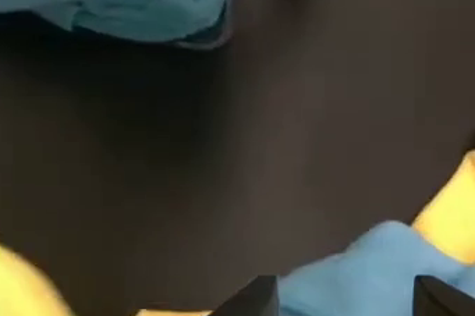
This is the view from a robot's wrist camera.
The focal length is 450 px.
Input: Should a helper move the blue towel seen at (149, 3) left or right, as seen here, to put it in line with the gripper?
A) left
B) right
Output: B)
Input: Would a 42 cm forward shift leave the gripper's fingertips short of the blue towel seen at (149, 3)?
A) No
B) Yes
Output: A)
